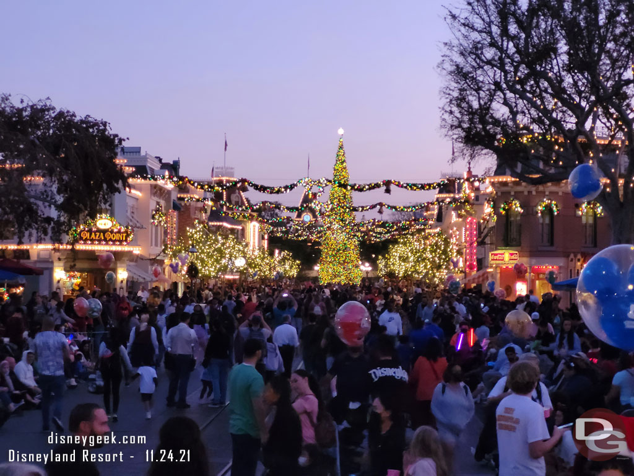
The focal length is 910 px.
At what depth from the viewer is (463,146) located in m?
24.2

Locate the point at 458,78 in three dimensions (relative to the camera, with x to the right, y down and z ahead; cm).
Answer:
(367, -413, 2356)

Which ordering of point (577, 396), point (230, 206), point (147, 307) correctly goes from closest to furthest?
point (577, 396), point (147, 307), point (230, 206)

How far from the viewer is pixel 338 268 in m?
66.9

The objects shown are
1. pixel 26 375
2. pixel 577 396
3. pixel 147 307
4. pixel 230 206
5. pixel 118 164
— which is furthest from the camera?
pixel 230 206

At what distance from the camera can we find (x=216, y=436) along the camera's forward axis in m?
12.6

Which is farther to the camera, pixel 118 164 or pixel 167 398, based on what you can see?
pixel 118 164

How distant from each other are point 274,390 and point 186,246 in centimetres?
5065

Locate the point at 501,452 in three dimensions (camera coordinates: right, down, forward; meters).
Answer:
(1.32, 1.53, 6.50)

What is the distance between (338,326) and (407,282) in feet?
215

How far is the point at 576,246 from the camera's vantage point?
46.6 meters

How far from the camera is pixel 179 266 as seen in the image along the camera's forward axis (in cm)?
4288

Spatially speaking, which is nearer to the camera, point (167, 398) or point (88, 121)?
point (167, 398)

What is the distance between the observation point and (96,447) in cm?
546

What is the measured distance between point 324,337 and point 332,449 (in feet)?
21.6

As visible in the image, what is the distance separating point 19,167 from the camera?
21.8 m

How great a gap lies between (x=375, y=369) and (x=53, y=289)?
3908 cm

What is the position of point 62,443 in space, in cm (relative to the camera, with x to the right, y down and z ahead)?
(-147, 118, 523)

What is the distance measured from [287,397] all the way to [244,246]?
218ft

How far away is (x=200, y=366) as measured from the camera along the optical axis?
907 inches

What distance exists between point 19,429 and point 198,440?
9380 mm

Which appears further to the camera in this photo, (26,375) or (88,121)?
(88,121)

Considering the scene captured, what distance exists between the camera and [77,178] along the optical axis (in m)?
22.4
